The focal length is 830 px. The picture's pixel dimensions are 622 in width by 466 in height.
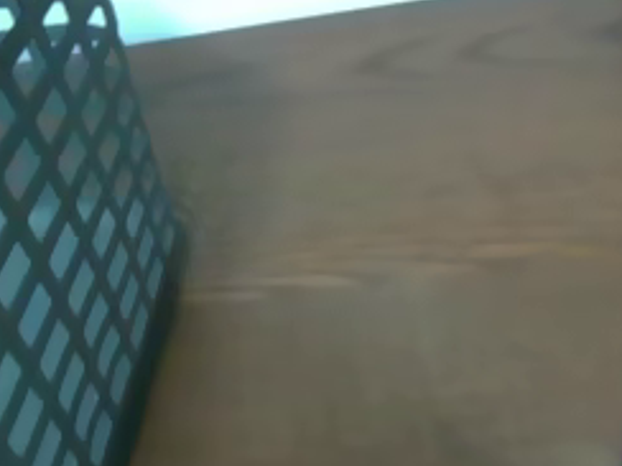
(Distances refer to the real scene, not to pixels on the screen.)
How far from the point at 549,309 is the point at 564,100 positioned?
207 millimetres

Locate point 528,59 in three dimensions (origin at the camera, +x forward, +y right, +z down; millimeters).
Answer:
(659, 176, -139)

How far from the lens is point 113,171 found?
0.43m

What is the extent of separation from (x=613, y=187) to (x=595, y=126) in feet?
0.22

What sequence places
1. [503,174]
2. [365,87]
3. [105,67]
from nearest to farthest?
[105,67] < [503,174] < [365,87]

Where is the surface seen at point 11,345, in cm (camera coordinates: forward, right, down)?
(33.1, -11.4, 4.4)

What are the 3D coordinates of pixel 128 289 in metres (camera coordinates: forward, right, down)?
(0.449, -0.095, 0.030)

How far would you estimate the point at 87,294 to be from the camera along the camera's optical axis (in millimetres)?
397

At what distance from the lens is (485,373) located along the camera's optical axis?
45.0 cm

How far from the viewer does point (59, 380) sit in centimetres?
36.8

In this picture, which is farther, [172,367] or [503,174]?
[503,174]

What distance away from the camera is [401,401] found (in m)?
0.45

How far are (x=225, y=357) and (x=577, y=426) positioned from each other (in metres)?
0.21

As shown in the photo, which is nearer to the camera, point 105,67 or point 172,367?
point 105,67

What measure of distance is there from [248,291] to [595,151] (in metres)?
0.26

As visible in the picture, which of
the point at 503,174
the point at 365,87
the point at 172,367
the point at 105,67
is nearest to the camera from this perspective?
the point at 105,67

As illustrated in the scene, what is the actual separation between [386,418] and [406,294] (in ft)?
0.30

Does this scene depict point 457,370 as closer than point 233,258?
Yes

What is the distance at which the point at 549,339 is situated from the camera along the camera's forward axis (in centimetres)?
45.5

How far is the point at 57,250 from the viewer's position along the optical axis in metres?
0.37

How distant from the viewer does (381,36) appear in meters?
0.73

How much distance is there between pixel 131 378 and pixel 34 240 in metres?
0.13

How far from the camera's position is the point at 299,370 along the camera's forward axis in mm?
483
